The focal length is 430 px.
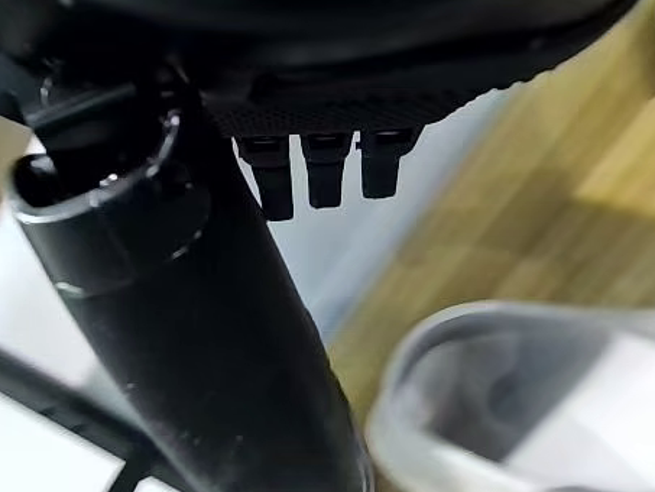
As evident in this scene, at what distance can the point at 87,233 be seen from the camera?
5.1cm

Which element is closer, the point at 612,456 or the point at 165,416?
the point at 165,416

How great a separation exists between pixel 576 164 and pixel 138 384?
1.027 ft

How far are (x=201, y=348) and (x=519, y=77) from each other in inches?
2.36

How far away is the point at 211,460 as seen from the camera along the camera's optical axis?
0.251 ft

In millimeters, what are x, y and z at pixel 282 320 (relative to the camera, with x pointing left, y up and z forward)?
(7, -12, 71)

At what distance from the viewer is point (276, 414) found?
0.246 feet

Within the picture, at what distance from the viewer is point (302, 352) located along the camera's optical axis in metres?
0.075

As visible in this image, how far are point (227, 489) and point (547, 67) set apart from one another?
0.088 metres

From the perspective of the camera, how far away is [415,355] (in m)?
0.219

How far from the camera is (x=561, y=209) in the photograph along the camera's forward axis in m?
0.307

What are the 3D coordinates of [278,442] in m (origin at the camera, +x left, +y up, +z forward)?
(0.009, -0.035, 0.079)

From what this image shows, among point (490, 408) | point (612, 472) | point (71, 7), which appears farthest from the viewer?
point (490, 408)

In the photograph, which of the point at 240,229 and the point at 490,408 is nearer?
the point at 240,229

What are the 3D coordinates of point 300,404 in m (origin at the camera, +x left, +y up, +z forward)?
(0.005, -0.028, 0.076)

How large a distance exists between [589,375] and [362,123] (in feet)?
0.631

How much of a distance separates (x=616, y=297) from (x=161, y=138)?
9.77 inches

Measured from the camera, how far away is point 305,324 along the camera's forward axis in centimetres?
7.8

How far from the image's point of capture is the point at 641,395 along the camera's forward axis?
0.189m

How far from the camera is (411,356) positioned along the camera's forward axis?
21.7 centimetres

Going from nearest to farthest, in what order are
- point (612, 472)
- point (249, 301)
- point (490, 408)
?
point (249, 301) → point (612, 472) → point (490, 408)

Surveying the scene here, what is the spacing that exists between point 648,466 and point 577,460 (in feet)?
0.091

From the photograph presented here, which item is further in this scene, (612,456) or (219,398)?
(612,456)
